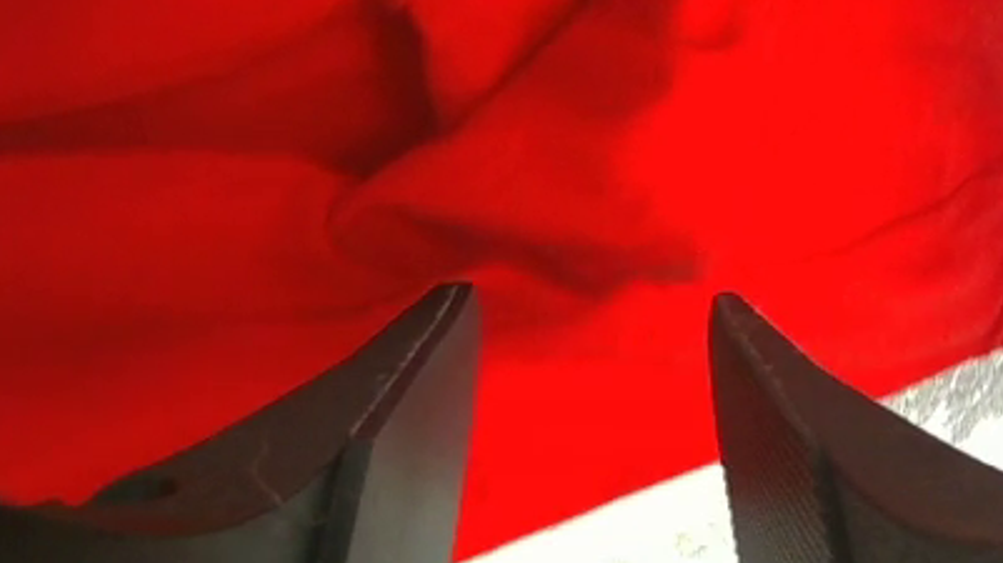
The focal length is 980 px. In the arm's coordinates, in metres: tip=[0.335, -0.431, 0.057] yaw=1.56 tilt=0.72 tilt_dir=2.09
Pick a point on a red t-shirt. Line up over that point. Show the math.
Red t-shirt: at (526, 211)
Where the gripper would land: (506, 247)
Error right in the image: about 0.003 m
Error up in the image: about 0.007 m
Image right, in the arm's axes = (cos(yaw), sin(yaw)) = (cos(1.56), sin(1.56)) = (0.011, 1.000)
Image up, in the arm's axes = (-sin(yaw), cos(yaw)) = (-1.000, 0.011)
Move = error right * image right + error up * image up = 0.003 * (0.011, 1.000) + 0.007 * (-1.000, 0.011) = (-0.007, 0.003) m
New position = tip + move = (0.335, -0.431) + (-0.007, 0.003) = (0.328, -0.428) m
Distance to move = sqrt((-0.007)^2 + 0.003^2) = 0.008 m
Lined up before the move (within 0.02 m)? 0.008 < 0.02, so yes
